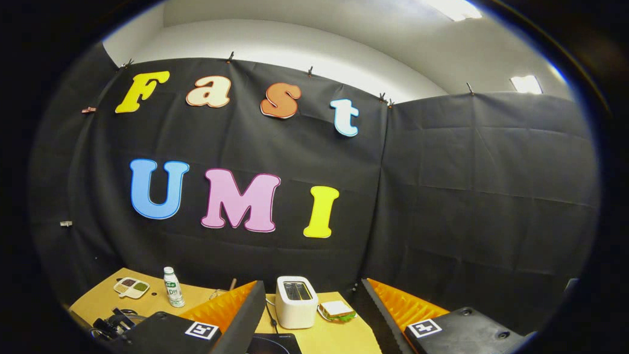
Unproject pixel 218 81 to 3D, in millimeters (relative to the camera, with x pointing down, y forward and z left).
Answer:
(-686, 945, 578)

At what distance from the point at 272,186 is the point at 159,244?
725 millimetres

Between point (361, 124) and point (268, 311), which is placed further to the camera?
point (361, 124)

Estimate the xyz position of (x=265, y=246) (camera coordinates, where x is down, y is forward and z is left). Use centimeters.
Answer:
(41.1, 92.8, 26.0)

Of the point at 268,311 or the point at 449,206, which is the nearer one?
the point at 268,311

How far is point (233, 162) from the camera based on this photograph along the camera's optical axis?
93.8 centimetres

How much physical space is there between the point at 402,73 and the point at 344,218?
8.045 ft

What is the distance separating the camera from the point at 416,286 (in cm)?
78.9

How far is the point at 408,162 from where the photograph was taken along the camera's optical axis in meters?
1.160

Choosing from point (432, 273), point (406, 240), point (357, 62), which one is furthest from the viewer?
point (357, 62)

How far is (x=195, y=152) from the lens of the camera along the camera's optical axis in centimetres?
85.6

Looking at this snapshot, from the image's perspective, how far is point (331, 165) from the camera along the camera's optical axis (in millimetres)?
1149

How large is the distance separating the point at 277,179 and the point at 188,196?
48.4 cm

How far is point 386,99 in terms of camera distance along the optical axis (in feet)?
5.003

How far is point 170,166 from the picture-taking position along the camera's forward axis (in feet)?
2.550

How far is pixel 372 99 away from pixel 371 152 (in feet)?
1.822

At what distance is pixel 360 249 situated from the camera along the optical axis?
114.5 centimetres

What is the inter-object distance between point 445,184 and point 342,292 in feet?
3.284

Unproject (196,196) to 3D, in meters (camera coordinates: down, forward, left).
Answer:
(0.098, 0.835, 0.587)

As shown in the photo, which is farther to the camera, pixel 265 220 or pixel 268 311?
pixel 265 220

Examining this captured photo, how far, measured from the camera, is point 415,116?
4.063ft

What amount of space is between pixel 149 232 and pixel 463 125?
75.24 inches

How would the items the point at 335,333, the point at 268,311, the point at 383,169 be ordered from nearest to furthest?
the point at 335,333
the point at 268,311
the point at 383,169
